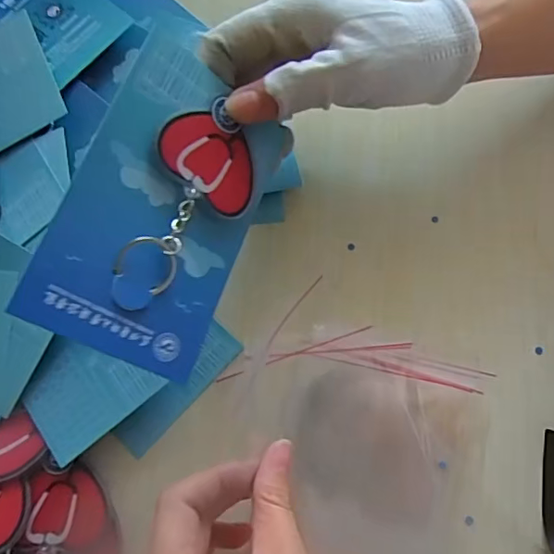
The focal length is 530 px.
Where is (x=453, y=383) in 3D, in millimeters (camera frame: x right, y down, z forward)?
(93, 56, 280)

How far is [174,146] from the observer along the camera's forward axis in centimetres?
22.7

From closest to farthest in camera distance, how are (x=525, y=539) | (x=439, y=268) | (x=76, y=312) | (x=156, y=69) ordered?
(x=76, y=312)
(x=156, y=69)
(x=525, y=539)
(x=439, y=268)

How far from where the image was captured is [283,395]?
285 mm

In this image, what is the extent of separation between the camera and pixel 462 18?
24.3cm

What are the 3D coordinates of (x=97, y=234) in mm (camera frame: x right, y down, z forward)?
(-71, -17, 210)

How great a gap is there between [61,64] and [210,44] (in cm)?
12.9

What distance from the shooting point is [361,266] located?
304 millimetres

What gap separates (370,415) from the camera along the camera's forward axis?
281 millimetres

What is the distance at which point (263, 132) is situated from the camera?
261 millimetres

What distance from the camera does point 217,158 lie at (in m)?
0.240

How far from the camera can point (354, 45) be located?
9.08 inches

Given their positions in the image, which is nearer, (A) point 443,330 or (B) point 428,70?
(B) point 428,70

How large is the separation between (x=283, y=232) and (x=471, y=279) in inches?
4.30

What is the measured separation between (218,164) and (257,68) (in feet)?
0.176

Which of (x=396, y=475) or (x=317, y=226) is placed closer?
(x=396, y=475)

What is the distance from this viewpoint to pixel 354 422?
280 mm

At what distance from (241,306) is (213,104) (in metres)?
0.111

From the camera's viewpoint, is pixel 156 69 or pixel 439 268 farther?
pixel 439 268

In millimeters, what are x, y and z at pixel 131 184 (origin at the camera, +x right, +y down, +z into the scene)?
(-60, -38, 219)

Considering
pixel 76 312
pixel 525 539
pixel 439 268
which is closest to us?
pixel 76 312

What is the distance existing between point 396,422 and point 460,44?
7.36 inches

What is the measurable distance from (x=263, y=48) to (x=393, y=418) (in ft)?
0.638
